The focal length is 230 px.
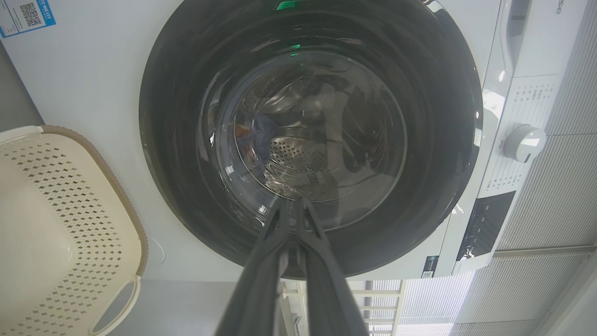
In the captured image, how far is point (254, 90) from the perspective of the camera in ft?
1.15

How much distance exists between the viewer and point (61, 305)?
1.113ft

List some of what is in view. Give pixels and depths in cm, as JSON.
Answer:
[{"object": "white knob", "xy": [525, 143], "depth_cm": 33.1}]

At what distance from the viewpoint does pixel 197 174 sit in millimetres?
381

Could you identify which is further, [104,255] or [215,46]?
[104,255]

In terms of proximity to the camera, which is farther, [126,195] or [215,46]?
[126,195]

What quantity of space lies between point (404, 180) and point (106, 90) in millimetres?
504

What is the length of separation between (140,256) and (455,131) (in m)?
0.57

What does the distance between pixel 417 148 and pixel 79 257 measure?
630mm

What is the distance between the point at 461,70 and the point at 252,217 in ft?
1.30

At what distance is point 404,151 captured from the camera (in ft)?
1.18

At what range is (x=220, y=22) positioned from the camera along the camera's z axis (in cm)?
27.7

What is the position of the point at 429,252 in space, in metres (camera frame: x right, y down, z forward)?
(0.245, 0.136, 0.422)

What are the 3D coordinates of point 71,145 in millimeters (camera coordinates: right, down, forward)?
(-355, -53, 343)

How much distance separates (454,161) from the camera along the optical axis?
1.073ft

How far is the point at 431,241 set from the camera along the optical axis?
0.41 meters

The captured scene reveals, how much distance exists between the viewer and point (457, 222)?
392 mm
